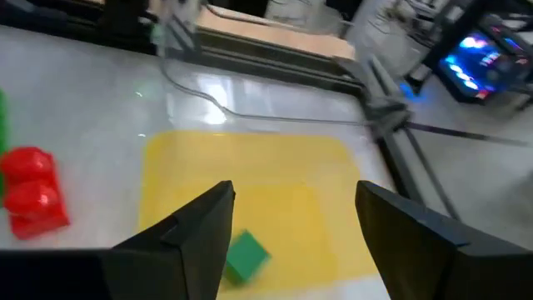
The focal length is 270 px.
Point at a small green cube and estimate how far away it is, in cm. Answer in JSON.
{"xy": [246, 256], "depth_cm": 21.2}
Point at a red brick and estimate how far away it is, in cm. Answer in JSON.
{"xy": [31, 200], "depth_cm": 18.6}
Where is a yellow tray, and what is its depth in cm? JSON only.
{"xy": [275, 180], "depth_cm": 30.6}
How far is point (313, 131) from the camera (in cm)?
37.6
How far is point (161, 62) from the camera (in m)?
0.376
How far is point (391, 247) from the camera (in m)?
0.081
